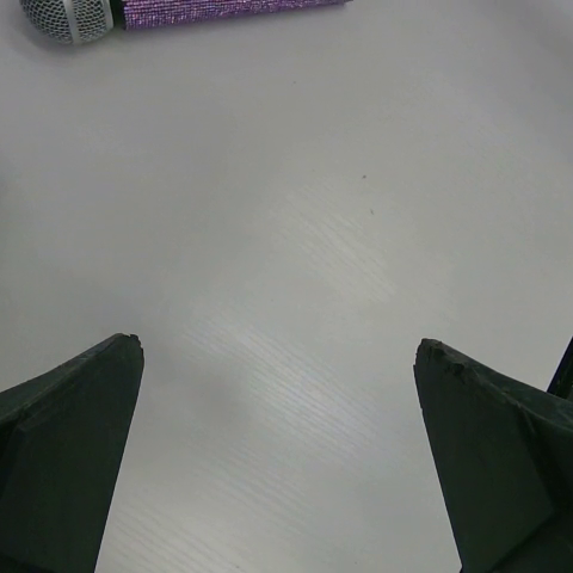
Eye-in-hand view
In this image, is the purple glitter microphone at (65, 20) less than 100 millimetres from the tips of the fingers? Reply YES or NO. NO
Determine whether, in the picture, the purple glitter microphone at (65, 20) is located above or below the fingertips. above
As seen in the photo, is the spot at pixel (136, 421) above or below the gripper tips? below
